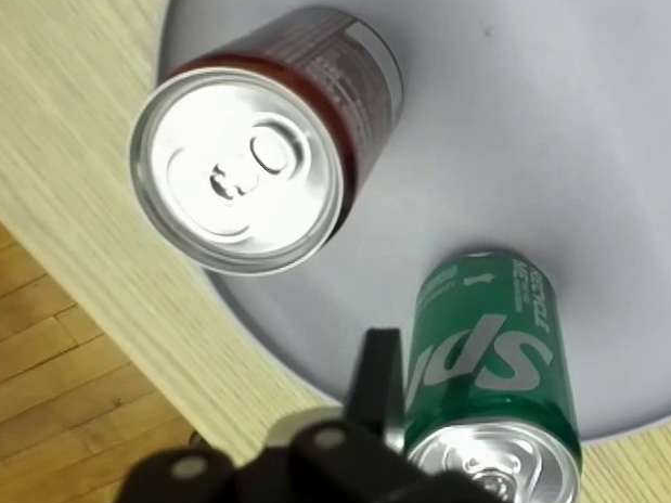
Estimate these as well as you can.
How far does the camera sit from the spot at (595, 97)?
Approximately 279 mm.
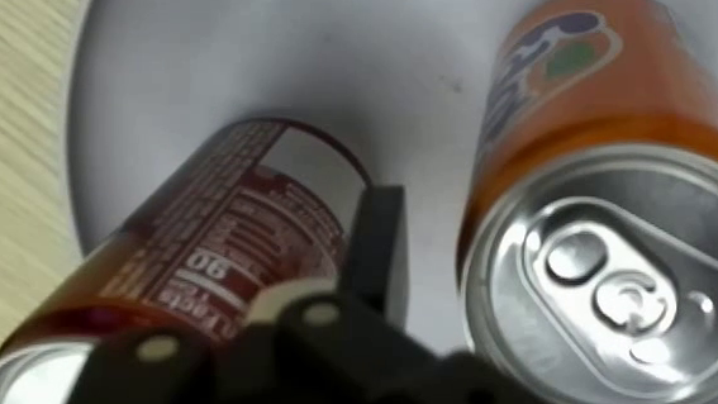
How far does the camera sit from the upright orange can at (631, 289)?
Approximately 142 mm.
